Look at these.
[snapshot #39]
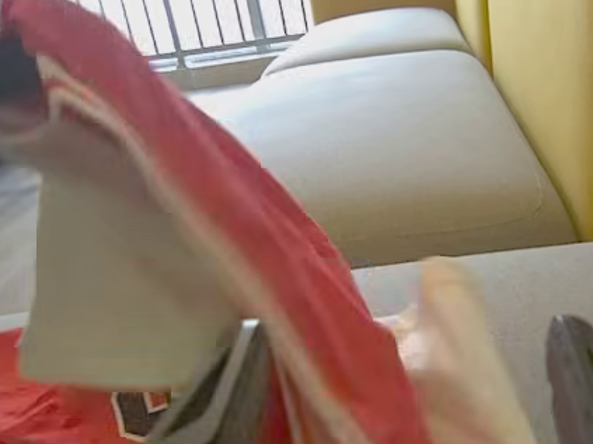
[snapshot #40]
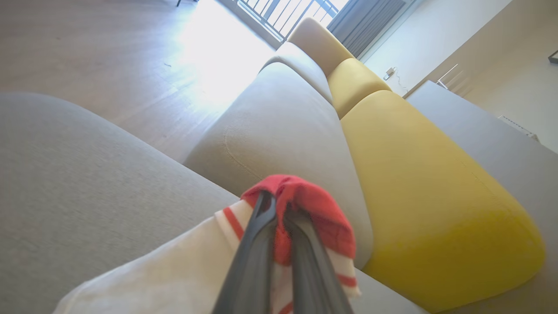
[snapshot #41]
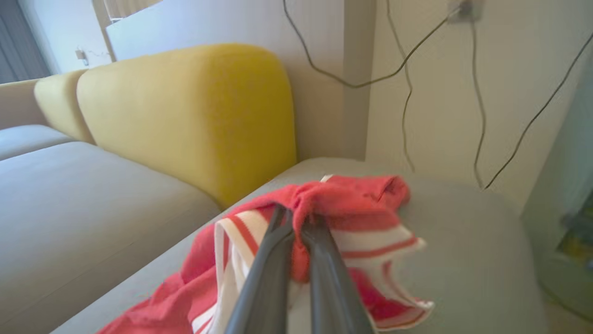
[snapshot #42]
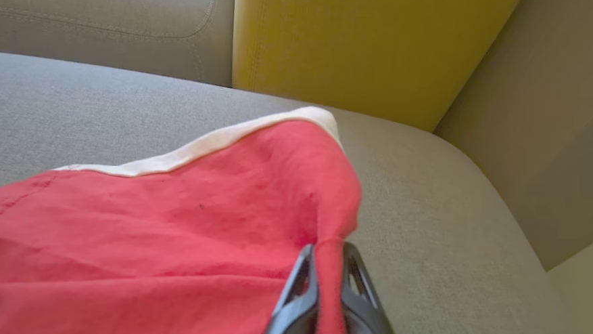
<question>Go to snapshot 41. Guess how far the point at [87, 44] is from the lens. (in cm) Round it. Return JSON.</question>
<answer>{"estimate_cm": 146}</answer>
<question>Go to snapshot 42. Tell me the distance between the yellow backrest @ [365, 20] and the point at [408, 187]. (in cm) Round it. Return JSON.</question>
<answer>{"estimate_cm": 19}</answer>
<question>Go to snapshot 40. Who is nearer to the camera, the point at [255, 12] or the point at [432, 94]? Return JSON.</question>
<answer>{"estimate": "point at [432, 94]"}</answer>
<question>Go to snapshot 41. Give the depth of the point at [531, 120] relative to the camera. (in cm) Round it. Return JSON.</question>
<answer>{"estimate_cm": 58}</answer>
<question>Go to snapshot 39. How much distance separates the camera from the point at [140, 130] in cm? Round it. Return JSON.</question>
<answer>{"estimate_cm": 21}</answer>
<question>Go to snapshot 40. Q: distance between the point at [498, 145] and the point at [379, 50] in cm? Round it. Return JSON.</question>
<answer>{"estimate_cm": 214}</answer>
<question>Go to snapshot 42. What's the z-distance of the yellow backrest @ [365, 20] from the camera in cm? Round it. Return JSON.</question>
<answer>{"estimate_cm": 38}</answer>
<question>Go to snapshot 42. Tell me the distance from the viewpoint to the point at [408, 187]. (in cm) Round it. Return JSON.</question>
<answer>{"estimate_cm": 32}</answer>
